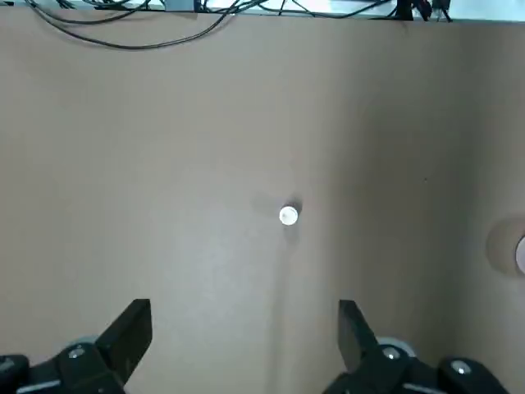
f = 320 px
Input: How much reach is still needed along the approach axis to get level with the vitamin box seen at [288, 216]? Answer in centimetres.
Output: About 41.7cm
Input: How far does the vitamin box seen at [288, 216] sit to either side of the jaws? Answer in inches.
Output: Right: 1.8in
